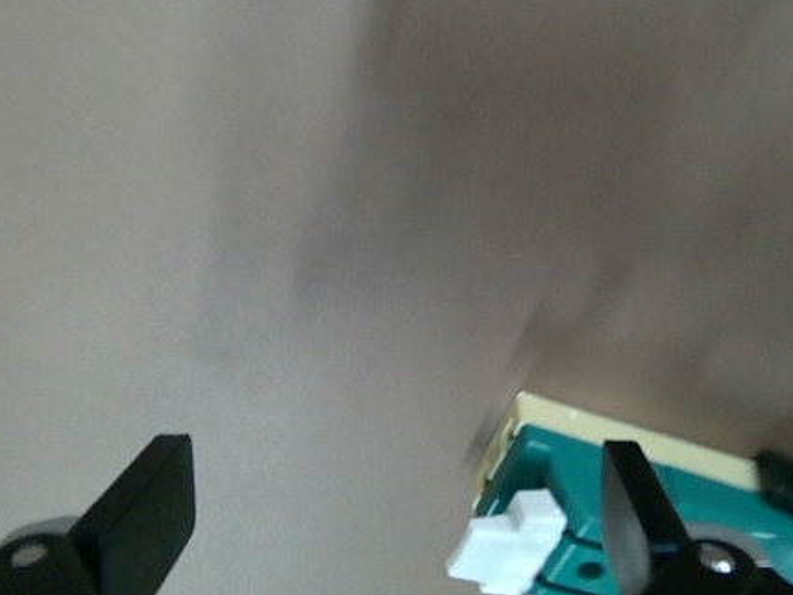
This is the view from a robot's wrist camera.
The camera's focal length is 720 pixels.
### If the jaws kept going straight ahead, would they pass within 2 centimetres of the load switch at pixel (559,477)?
No.

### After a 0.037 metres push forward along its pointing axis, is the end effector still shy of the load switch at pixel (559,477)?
Yes.

